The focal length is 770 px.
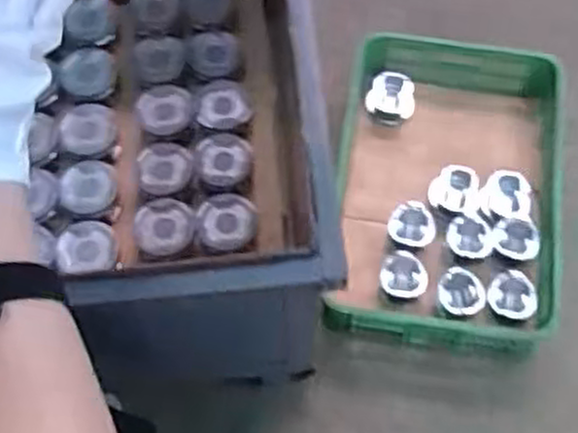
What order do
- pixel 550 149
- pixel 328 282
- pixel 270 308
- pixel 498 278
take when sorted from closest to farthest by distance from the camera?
pixel 328 282 < pixel 270 308 < pixel 498 278 < pixel 550 149

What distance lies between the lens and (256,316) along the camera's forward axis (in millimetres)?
1099

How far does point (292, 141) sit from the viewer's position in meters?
1.31

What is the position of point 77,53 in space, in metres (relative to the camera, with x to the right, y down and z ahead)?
(-0.354, -0.273, 1.302)

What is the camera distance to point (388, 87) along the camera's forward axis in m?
1.59

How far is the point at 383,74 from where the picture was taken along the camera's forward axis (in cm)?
156.6

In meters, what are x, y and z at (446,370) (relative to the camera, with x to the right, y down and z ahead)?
(0.290, 0.284, 1.411)

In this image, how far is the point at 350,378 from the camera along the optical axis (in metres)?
1.41

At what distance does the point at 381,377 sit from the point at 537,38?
0.85 meters

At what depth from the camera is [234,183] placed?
1.23m

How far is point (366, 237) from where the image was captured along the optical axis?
1.46 metres

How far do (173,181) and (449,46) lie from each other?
0.69 m

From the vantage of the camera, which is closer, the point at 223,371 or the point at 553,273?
the point at 223,371

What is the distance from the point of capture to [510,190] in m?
1.48

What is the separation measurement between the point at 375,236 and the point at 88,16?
0.65 meters

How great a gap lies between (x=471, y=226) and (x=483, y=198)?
68 millimetres

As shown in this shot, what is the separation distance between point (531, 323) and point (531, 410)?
0.544 ft

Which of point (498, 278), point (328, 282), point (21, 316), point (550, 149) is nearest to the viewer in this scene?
point (21, 316)

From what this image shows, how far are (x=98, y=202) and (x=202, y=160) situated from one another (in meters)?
0.17

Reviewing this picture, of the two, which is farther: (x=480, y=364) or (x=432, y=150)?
(x=432, y=150)

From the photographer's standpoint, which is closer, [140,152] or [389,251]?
[140,152]

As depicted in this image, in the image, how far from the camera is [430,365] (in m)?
1.42

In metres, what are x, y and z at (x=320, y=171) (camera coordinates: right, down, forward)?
(0.033, -0.048, 0.818)
